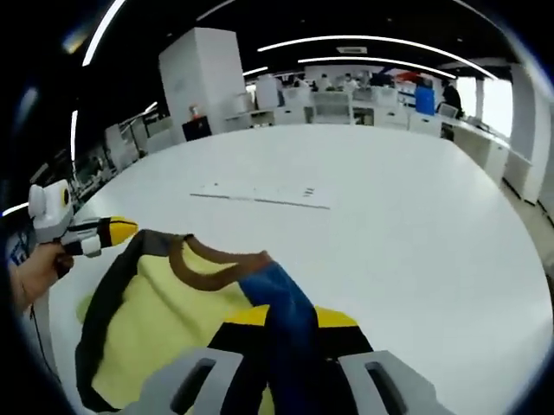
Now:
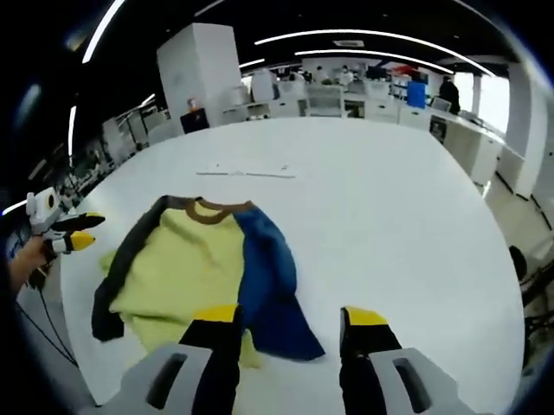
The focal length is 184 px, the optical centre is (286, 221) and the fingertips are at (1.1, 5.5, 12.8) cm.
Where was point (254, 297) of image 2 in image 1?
out of view
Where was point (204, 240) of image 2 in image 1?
[194, 321]
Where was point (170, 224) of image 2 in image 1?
[149, 279]
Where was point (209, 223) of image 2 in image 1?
[203, 288]
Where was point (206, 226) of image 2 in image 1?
[198, 294]
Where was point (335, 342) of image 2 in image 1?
out of view
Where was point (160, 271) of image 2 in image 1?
[140, 353]
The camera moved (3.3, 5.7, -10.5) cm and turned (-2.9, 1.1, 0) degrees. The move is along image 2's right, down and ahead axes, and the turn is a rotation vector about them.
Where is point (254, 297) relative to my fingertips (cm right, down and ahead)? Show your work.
Same point in image 1: out of view, so can't triangulate
Estimated depth ≈ 15.9 cm
Right of the camera ≈ -2.9 cm
Down from the camera ≈ 7.1 cm
Offset = (right, down, depth) - fingertips = (-2.9, 7.1, 15.9) - (1.1, 5.5, 12.8) = (-4.0, 1.6, 3.1) cm
Between the fingers? no
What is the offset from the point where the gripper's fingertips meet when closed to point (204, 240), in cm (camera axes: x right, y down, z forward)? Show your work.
Same point in image 1: (194, 321)
Lens distortion: too large to triangulate
Estimated depth ≈ 24.8 cm
Right of the camera ≈ -11.9 cm
Down from the camera ≈ 2.7 cm
Offset = (right, down, depth) - fingertips = (-11.9, 2.7, 24.8) - (1.1, 5.5, 12.8) = (-13.0, -2.8, 12.0) cm
Between the fingers? no
